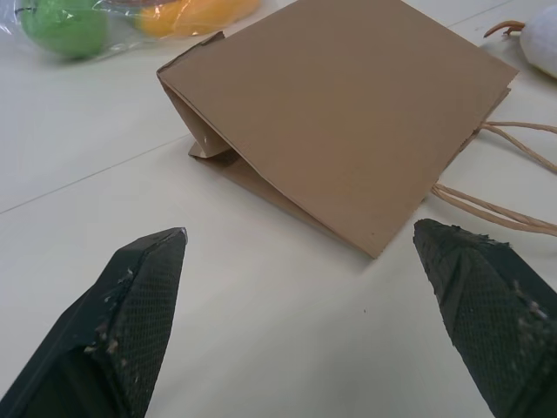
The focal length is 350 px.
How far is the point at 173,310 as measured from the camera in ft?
0.295

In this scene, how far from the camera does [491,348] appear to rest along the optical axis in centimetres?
6.8

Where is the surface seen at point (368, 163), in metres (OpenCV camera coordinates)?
(0.050, -0.026, 0.192)

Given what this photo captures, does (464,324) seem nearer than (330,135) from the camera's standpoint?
Yes

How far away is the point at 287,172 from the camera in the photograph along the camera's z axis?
0.182 metres

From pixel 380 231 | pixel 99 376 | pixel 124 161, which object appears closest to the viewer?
pixel 99 376

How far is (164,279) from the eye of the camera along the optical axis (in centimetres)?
8.3

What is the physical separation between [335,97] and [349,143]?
1.32 inches

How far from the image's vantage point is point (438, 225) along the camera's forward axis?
0.309ft

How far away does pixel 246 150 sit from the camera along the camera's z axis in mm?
183

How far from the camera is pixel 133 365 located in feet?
0.216

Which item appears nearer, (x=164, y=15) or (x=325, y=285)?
(x=325, y=285)

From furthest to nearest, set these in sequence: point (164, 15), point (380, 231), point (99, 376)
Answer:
point (164, 15)
point (380, 231)
point (99, 376)

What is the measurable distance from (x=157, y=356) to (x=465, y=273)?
0.235ft

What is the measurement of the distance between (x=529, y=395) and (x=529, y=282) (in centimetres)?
2.0

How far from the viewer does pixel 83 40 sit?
0.356 metres

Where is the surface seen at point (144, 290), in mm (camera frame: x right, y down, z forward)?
(-28, 17, 70)

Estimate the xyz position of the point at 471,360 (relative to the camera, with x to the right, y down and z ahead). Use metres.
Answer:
(0.042, 0.034, 0.075)

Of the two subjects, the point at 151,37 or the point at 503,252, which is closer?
the point at 503,252

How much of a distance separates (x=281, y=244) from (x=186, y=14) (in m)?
0.311

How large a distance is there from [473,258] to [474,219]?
0.152 meters

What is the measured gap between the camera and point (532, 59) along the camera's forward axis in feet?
0.976
